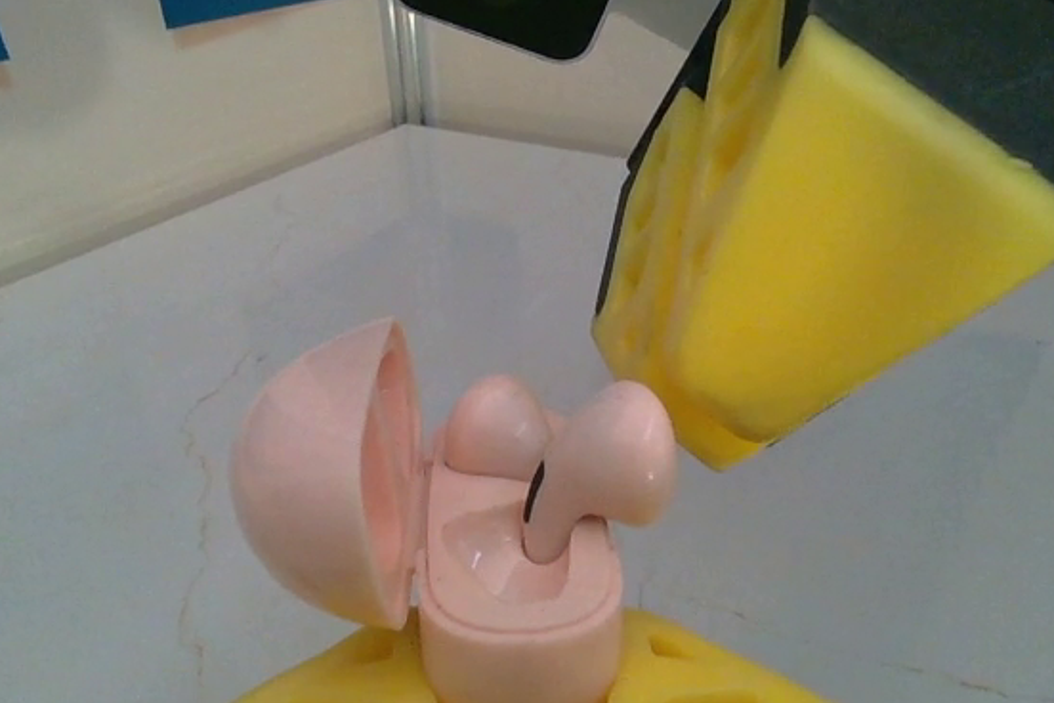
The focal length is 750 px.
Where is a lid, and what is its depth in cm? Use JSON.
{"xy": [325, 476], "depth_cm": 6.6}
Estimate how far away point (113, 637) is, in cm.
26.5
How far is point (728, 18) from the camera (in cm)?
10.6
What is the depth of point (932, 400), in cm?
36.9
